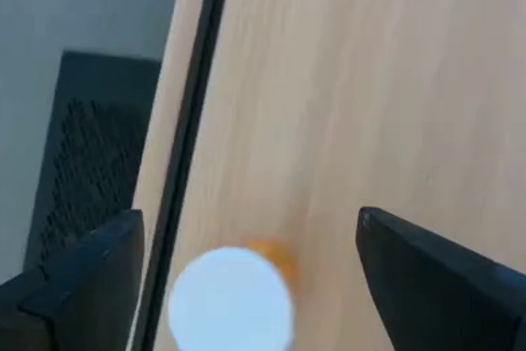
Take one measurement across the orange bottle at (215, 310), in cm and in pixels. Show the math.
Actual span ≈ 4.5 cm
Edges: (169, 310), (293, 310)
Span in the image = 293 - 169 = 124 px
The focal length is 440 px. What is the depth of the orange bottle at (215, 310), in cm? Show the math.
Depth = focal length · actual span / span in the image = 440 · 4.5 / 124 = 16.0 cm
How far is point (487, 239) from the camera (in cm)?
19.4
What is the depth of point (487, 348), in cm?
6.3
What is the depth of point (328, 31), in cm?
21.9
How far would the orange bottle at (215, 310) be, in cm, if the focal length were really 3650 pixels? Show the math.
Depth = focal length · actual span / span in the image = 3650 · 4.5 / 124 = 132.5 cm
